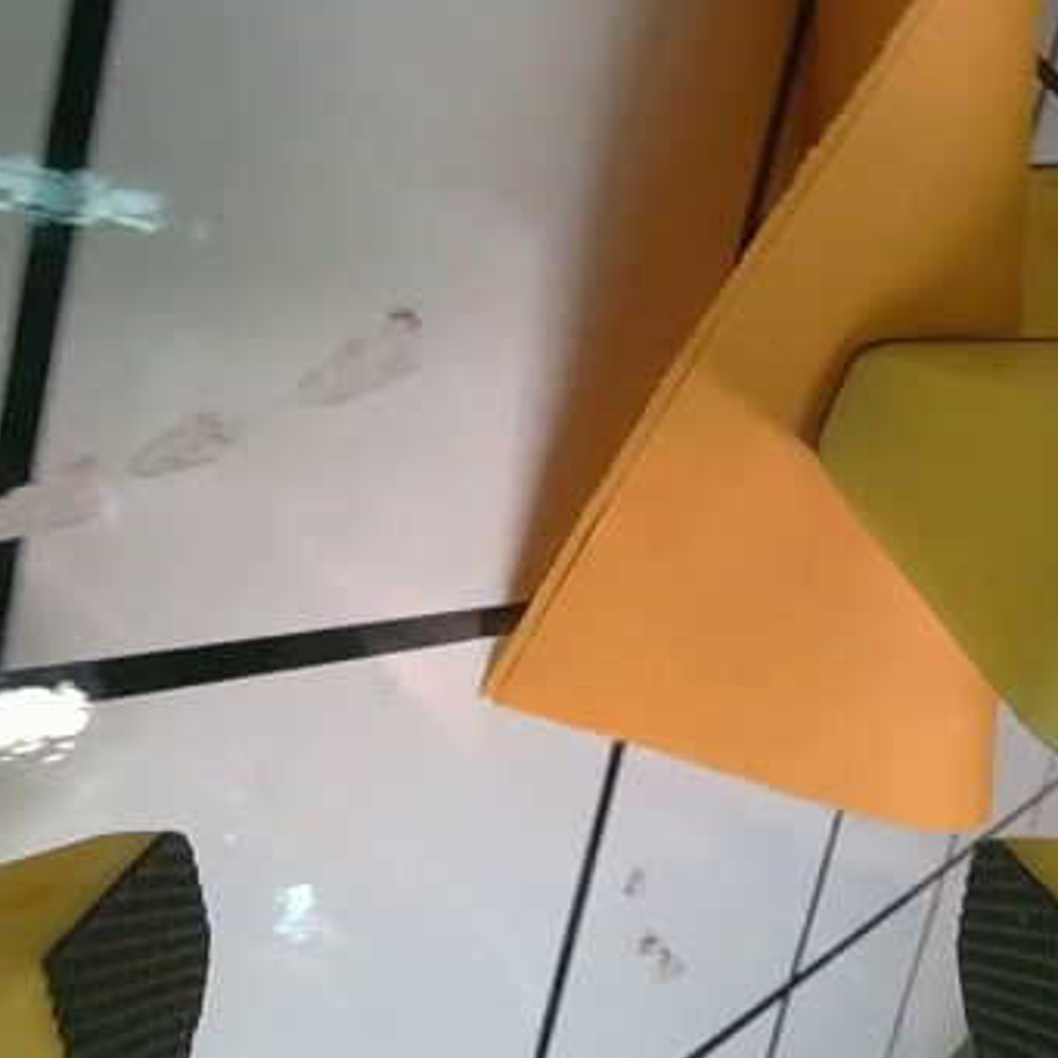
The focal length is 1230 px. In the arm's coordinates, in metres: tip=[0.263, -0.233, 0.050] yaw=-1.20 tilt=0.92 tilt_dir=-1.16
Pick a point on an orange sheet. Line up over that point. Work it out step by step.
Orange sheet: at (718, 622)
Going straight down, the gripper lands at: (235, 695)
Offset right in the picture ≈ 0.056 m
Offset up in the picture ≈ -0.012 m, after correcting for the viewing angle (in raw pixels, the point is above the landing spot)
Picture right, in the arm's axes = (cos(yaw), sin(yaw)) = (cos(-1.20), sin(-1.20)) = (0.362, -0.932)
Picture up, in the arm's axes = (-sin(yaw), cos(yaw)) = (0.932, 0.362)
Move = offset right × picture right + offset up × picture up = 0.056 × (0.362, -0.932) + (-0.012) × (0.932, 0.362) = (0.009, -0.057) m
Target = tip + move = (0.263, -0.233) + (0.009, -0.057) = (0.272, -0.290) m
Length of the move = √(0.009² + (-0.057)²) = 0.058 m
Lined up before moving (within 0.02 m)? 0.058 ≥ 0.02, so no
